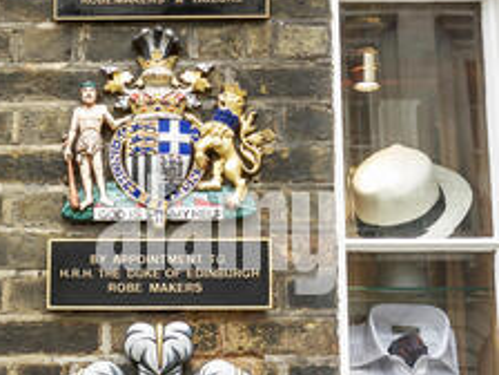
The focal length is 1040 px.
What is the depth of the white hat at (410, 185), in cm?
312.7
